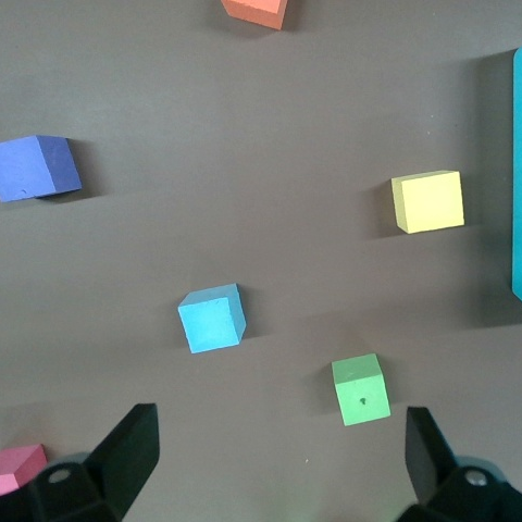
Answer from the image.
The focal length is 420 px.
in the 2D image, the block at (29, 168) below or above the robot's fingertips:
above
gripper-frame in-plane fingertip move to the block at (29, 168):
left 29.1 cm, up 12.8 cm
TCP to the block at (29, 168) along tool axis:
30.3 cm
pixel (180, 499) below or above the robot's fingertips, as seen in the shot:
below
